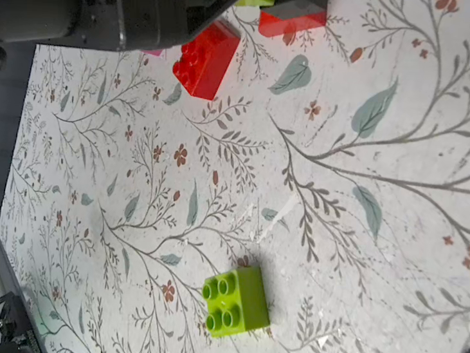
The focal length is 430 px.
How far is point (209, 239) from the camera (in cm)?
30.2
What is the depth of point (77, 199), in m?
0.48
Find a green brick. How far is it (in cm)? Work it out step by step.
Position in the image: (233, 293)
Edge pixels: (207, 307), (265, 296)
Size in pixels = √((265 − 207)² + (307 − 296)²) = 59 px
Real size ≈ 3.6 cm
Depth = focal length × real size ÷ size in pixels = 430 × 3.6 ÷ 59 = 26.2 cm
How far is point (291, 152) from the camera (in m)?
0.26
